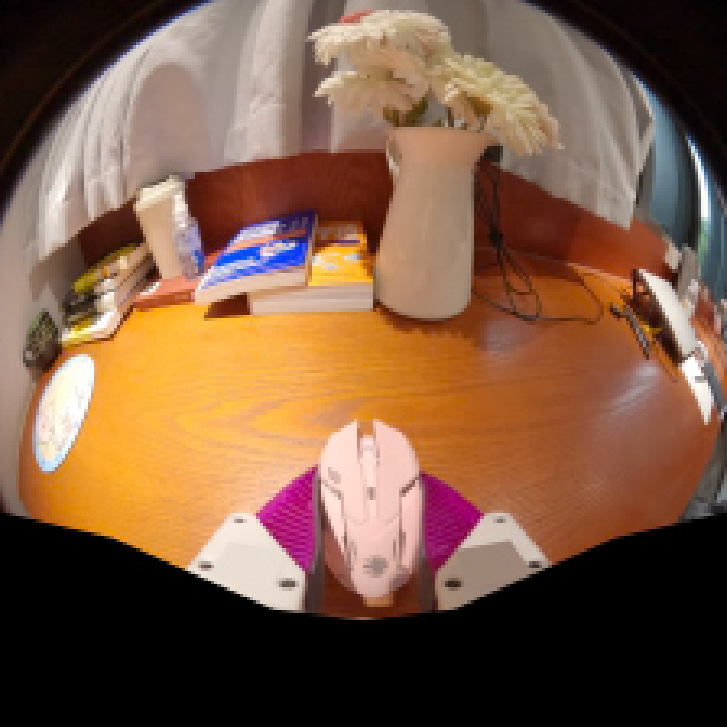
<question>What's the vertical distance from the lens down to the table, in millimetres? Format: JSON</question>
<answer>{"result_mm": 203}</answer>
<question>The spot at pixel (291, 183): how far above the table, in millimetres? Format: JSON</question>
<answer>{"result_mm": 118}</answer>
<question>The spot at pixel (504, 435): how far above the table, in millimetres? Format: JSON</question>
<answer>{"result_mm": 0}</answer>
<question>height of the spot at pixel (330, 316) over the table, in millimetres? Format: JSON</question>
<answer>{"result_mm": 0}</answer>
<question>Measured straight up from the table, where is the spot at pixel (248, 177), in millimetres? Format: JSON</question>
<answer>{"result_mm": 141}</answer>
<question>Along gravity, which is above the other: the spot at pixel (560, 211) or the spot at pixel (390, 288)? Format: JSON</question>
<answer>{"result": "spot at pixel (560, 211)"}</answer>
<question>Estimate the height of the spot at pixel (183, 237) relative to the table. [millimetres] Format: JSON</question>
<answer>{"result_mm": 97}</answer>
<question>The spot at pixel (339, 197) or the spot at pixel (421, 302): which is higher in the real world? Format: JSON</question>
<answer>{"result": "spot at pixel (339, 197)"}</answer>
